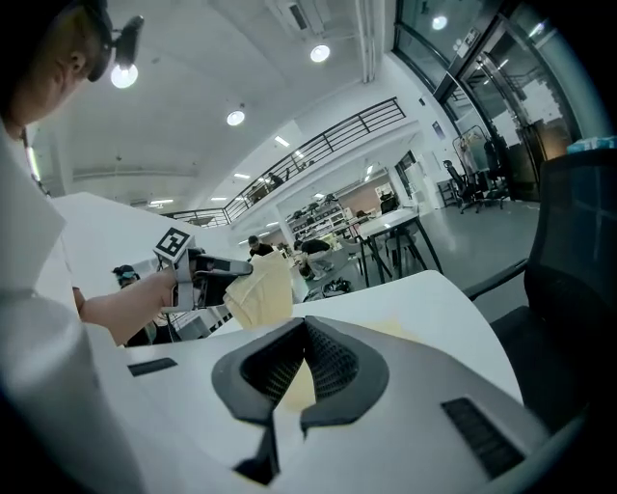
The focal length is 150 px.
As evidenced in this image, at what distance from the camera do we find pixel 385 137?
3404 mm

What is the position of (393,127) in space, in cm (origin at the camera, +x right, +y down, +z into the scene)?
(255.0, -341.6, 315.7)

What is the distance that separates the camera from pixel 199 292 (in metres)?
0.226

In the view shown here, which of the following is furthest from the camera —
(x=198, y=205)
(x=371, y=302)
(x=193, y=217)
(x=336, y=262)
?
(x=198, y=205)

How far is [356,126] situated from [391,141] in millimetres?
1184

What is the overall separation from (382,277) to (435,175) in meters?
4.078

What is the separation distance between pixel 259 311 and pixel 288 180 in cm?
498.0

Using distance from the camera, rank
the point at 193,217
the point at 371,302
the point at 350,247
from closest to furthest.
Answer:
the point at 371,302 → the point at 350,247 → the point at 193,217

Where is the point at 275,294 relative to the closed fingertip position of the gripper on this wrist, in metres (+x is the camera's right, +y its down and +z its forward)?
(-0.055, 0.047, 0.177)

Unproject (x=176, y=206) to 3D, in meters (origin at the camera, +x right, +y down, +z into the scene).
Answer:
(-7.614, -2.274, 6.782)

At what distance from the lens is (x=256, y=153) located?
20.891ft

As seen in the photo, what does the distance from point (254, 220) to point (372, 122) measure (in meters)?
5.649

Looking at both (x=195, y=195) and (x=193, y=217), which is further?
(x=195, y=195)

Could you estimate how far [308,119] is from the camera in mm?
4269

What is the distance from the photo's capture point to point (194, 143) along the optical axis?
3992mm

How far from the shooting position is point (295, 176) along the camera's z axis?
4529mm

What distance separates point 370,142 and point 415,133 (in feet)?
5.332

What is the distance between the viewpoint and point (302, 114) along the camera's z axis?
4205 millimetres

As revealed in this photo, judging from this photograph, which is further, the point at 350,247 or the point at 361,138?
the point at 361,138

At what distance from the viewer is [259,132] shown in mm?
4583

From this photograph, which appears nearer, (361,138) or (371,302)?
(371,302)

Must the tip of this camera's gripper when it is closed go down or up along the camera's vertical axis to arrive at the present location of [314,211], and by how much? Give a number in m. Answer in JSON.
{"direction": "up", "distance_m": 1.188}

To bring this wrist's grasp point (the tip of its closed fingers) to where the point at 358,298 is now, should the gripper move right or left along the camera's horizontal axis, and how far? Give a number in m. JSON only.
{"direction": "right", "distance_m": 0.207}

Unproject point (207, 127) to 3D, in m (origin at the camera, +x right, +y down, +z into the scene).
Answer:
(-3.390, -4.065, 3.628)

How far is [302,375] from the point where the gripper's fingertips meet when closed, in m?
0.324

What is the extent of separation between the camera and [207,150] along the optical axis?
460.8 cm

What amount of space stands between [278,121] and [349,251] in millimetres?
5389
